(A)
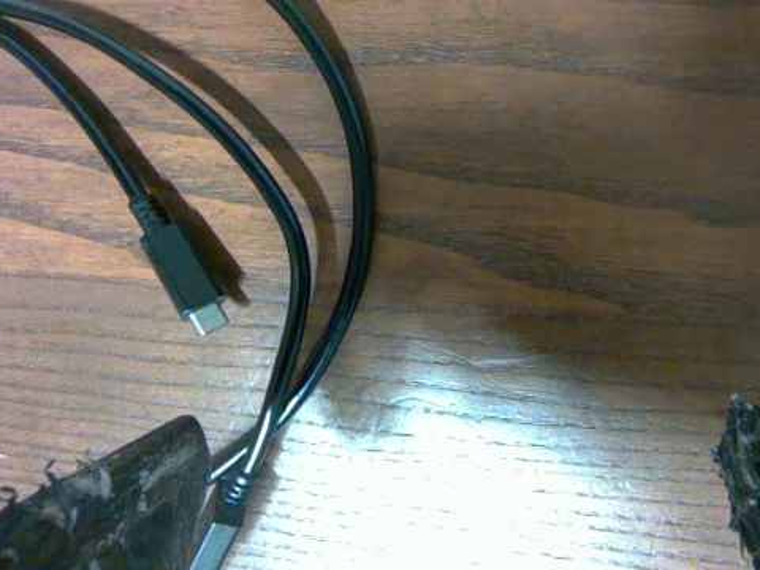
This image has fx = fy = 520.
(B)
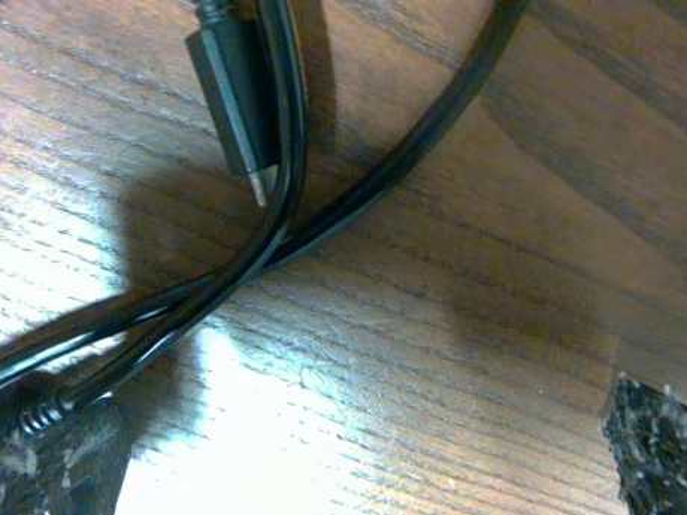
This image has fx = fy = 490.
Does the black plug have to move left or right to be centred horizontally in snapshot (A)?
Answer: Right.
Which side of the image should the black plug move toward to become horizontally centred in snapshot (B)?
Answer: Right.
